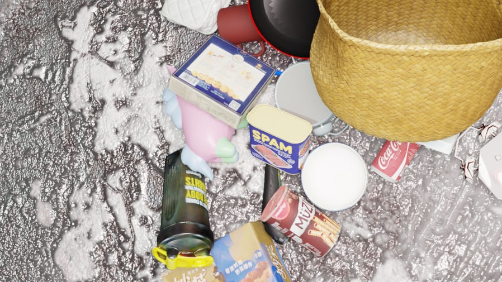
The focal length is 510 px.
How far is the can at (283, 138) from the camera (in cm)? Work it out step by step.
Opposite edges: (246, 117), (309, 145)
Actual size across the line of sight ≈ 12.3 cm
Apparent size = √((309 - 246)² + (145 - 117)²) = 69 px
Distance from the camera = focal length × actual size / apparent size = 510 × 12.3 / 69 = 90.9 cm
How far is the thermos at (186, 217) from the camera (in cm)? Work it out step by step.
Opposite edges: (180, 149), (175, 268)
Actual size across the line of sight ≈ 21.5 cm
Apparent size = √((180 - 175)² + (268 - 149)²) = 119 px
Distance from the camera = focal length × actual size / apparent size = 510 × 21.5 / 119 = 92.1 cm
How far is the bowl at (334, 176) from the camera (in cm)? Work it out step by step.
Opposite edges: (334, 142), (334, 211)
Actual size across the line of sight ≈ 12.2 cm
Apparent size = 211 - 142 = 69 px
Distance from the camera = focal length × actual size / apparent size = 510 × 12.2 / 69 = 90.2 cm
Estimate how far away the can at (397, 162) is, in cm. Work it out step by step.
Opposite edges: (412, 142), (388, 180)
Actual size across the line of sight ≈ 7.6 cm
Apparent size = √((412 - 388)² + (180 - 142)²) = 45 px
Distance from the camera = focal length × actual size / apparent size = 510 × 7.6 / 45 = 86.1 cm
